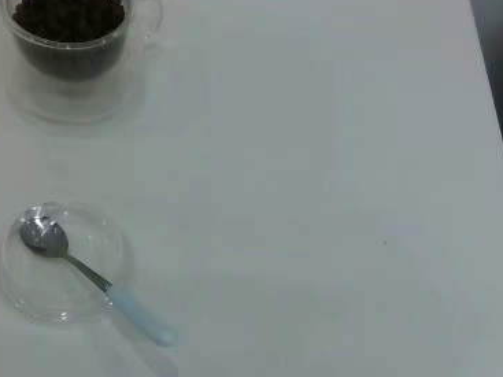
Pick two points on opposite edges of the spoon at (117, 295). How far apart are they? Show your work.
True size: about 12.8 cm
Edge pixels: (24, 220), (176, 342)
Apparent size = sqrt((176 - 24)^2 + (342 - 220)^2) = 195 px
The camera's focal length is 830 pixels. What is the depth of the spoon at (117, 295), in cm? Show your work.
Depth = focal length * true size / apparent size = 830 * 12.8 / 195 = 54.5 cm
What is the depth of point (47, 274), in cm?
53.0
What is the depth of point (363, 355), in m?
0.523
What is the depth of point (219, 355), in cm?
51.3
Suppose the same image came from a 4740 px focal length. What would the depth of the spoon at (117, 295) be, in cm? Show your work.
Depth = focal length * true size / apparent size = 4740 * 12.8 / 195 = 311.1 cm
